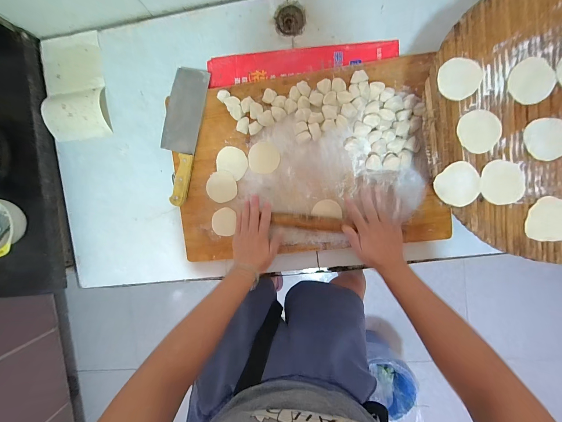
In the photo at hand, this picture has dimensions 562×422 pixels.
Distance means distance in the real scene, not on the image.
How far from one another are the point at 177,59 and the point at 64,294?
1.592 m

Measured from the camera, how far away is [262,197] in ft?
1.678

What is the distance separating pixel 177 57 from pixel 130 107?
0.519ft

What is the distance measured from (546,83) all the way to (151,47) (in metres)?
0.734

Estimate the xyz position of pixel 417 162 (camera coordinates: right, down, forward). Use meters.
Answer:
(0.273, -0.097, 0.473)

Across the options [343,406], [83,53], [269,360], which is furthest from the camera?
[83,53]

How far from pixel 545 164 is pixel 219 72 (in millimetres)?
610

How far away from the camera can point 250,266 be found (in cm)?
45.3

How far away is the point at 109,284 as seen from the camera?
59.6 centimetres

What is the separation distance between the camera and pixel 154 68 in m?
0.534

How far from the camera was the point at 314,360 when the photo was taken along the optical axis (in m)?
0.400

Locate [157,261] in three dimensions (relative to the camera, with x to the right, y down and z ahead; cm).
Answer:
(-30.2, 12.3, 57.9)

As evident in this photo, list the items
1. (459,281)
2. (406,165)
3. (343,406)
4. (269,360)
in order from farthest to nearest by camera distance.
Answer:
(459,281) → (406,165) → (269,360) → (343,406)

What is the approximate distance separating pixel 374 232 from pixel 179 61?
55.9 centimetres

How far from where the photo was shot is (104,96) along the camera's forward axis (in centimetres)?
54.1

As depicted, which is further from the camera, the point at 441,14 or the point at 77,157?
the point at 77,157

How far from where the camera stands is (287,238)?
1.680ft

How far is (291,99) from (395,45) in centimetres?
24.7

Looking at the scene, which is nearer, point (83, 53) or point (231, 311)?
point (231, 311)

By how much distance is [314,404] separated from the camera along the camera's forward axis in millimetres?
308

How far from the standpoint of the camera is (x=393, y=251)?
440 millimetres

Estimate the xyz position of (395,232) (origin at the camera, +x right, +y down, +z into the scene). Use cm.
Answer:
(21.7, 4.0, 44.8)
